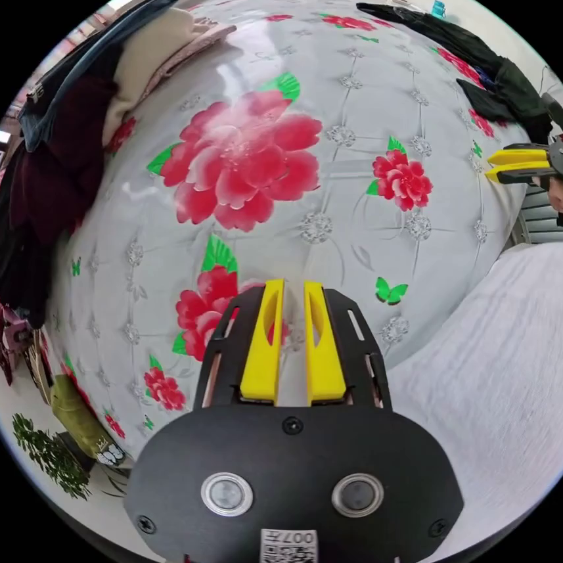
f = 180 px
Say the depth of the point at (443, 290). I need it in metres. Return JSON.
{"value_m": 0.18}
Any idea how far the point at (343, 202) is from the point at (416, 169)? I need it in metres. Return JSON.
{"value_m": 0.12}
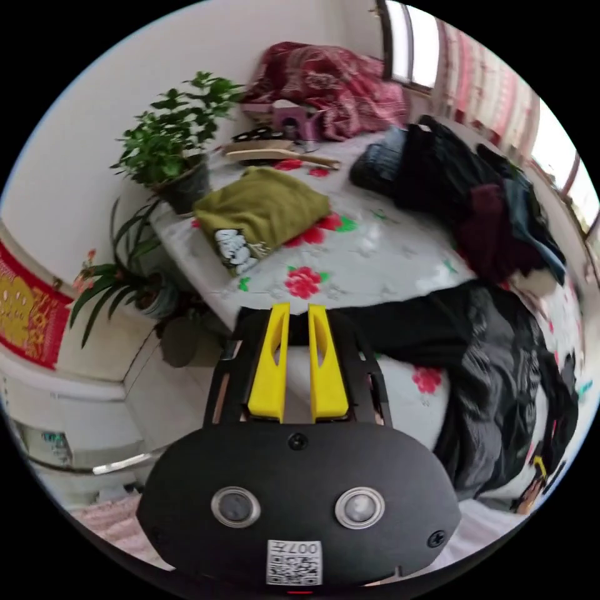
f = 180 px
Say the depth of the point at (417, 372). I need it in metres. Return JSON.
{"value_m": 0.34}
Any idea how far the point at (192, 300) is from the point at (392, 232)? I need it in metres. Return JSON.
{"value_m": 1.17}
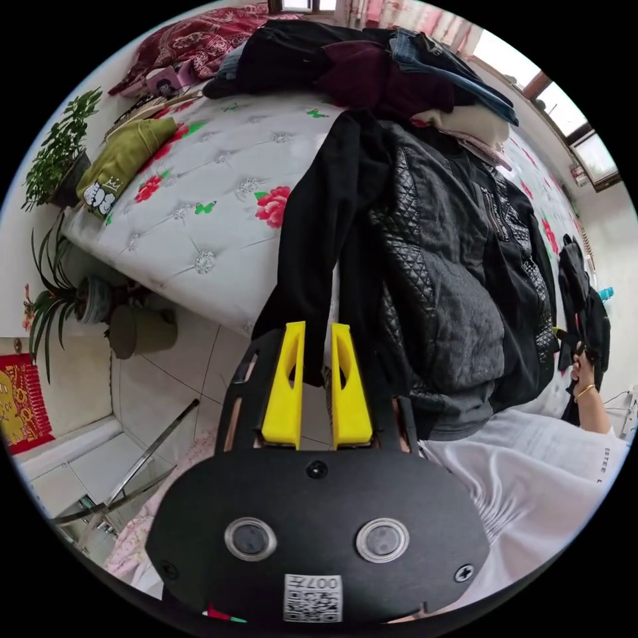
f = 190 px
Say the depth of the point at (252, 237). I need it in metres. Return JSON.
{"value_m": 0.25}
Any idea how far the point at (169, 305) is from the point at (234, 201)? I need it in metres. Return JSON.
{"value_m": 1.12}
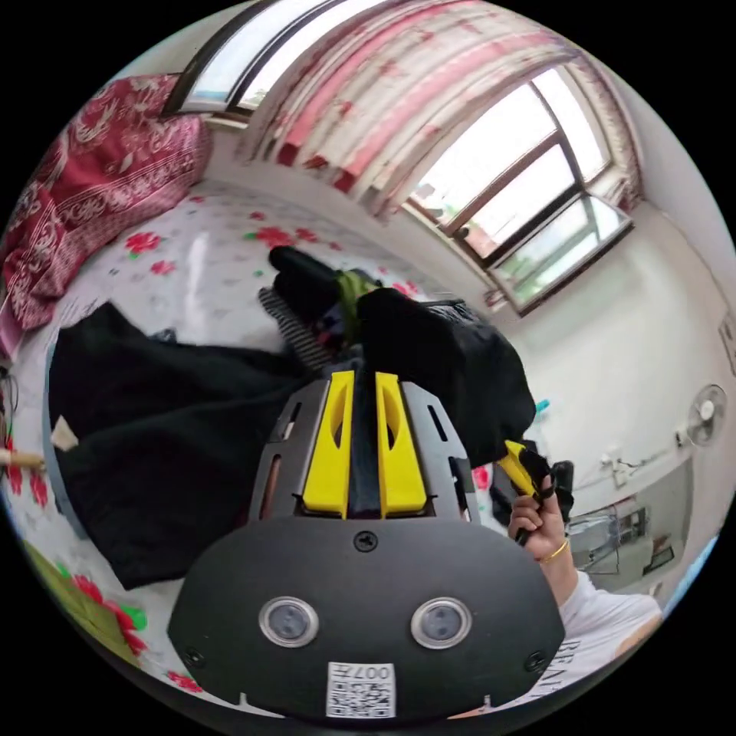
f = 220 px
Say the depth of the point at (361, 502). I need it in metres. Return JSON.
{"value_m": 0.28}
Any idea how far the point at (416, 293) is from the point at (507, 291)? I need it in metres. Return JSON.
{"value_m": 1.07}
